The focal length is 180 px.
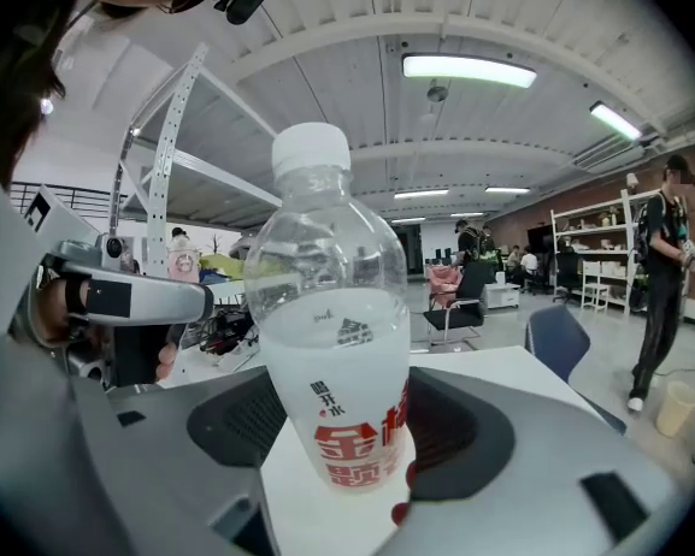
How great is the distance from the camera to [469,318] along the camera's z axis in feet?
5.206

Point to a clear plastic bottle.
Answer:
[329,327]

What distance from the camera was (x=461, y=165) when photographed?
9.822ft

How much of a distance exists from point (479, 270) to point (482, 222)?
16.174ft

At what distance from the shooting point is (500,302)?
9.251 ft

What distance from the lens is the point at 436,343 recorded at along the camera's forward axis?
2052mm

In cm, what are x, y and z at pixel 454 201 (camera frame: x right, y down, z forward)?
(315.1, -225.1, 470.3)

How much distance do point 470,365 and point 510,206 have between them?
6.610 m

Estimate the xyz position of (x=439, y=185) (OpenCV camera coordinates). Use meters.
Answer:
(2.347, -2.364, 4.116)

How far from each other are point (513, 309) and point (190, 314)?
13.427 feet

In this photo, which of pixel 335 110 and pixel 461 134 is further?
pixel 461 134

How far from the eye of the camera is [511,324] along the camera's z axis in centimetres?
214.5

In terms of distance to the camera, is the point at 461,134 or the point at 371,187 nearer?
the point at 461,134

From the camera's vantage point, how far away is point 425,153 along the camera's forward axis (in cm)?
249.8

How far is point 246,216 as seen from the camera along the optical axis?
3.626ft

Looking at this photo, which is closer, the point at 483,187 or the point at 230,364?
the point at 230,364

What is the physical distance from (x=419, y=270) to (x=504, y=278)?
2.500m

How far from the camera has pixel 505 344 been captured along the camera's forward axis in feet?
5.538
